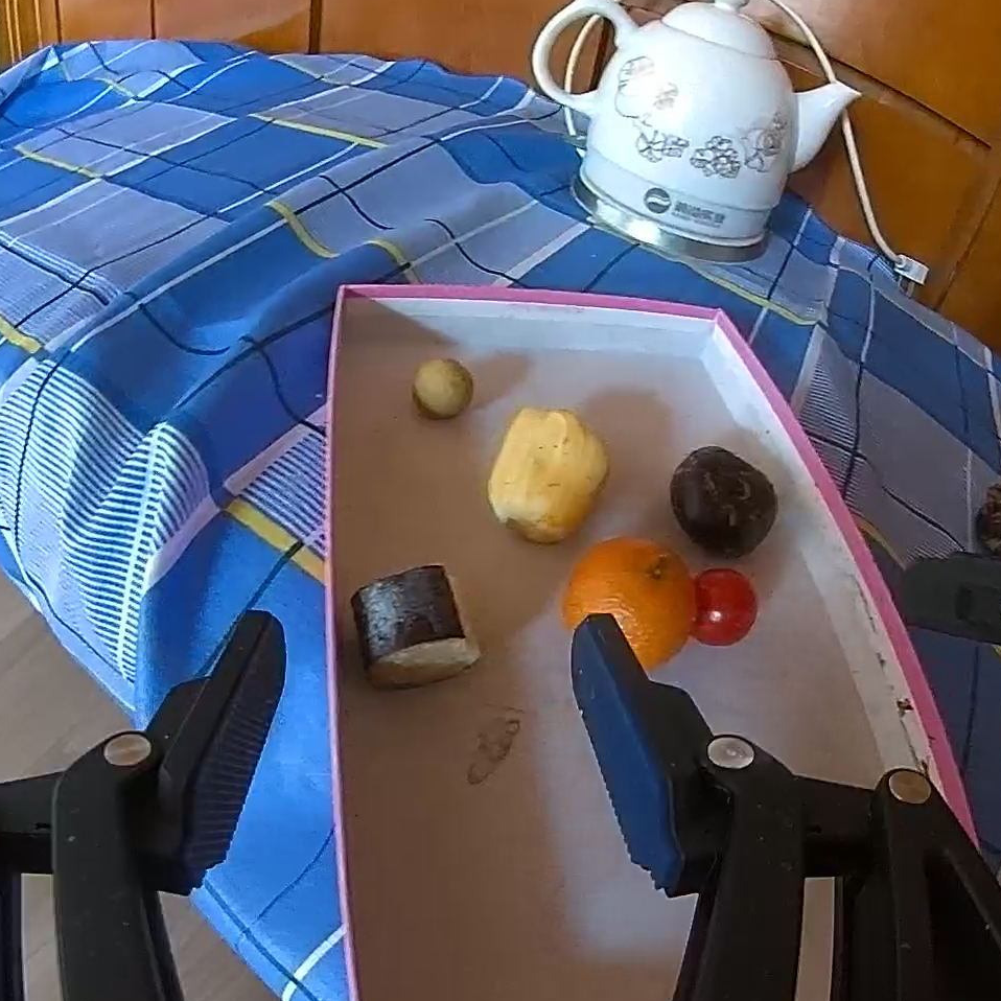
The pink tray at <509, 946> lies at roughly 5.1 inches from the camera.
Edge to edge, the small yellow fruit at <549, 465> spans 1.4 inches.
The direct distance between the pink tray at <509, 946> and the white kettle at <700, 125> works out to 16.5 inches.
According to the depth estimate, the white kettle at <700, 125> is 13.2 inches from the camera.
